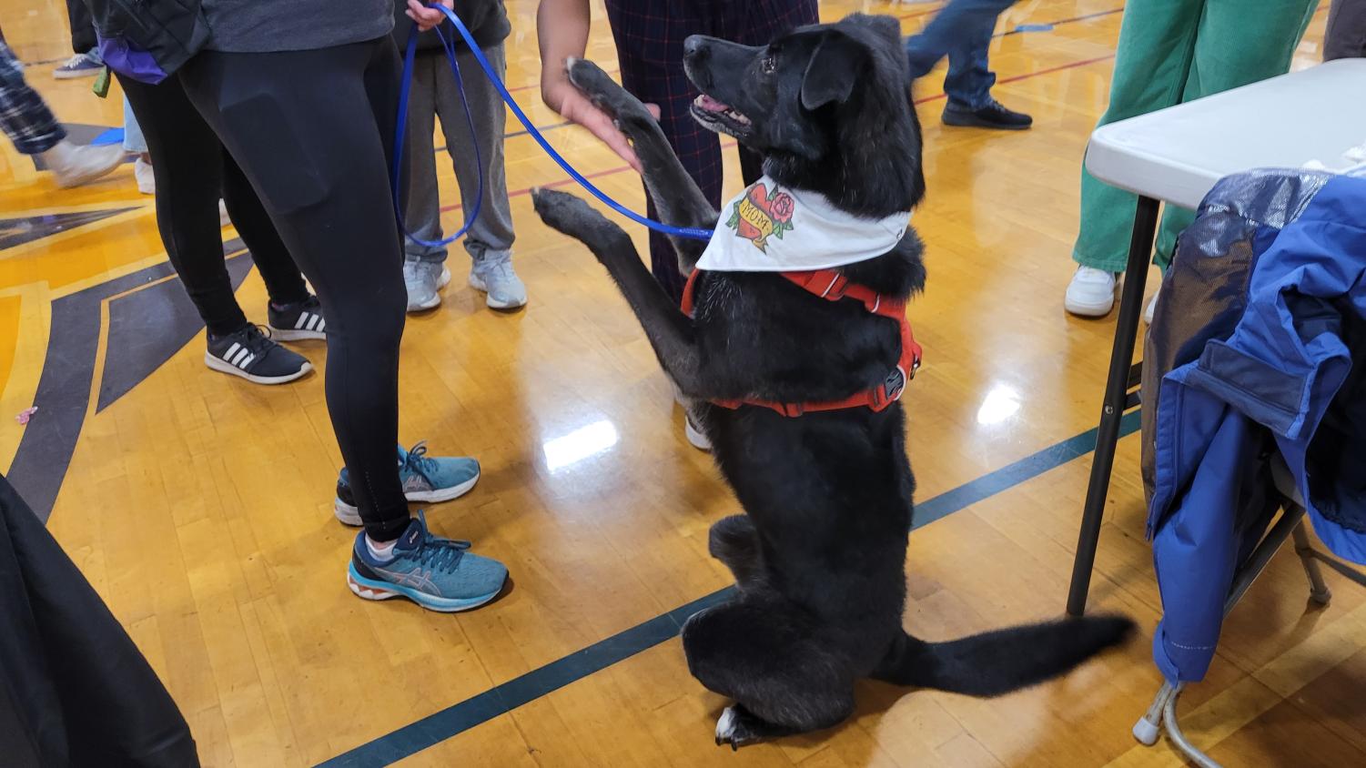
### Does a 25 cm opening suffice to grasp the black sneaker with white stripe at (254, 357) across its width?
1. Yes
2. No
1

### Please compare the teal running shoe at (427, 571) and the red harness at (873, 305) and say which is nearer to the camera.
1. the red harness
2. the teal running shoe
1

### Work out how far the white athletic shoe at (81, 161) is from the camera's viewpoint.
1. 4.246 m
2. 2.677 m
2

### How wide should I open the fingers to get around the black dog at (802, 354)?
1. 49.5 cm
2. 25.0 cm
2

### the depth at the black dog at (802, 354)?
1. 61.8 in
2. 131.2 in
1

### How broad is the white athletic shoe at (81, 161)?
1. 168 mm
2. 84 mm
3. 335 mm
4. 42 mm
2

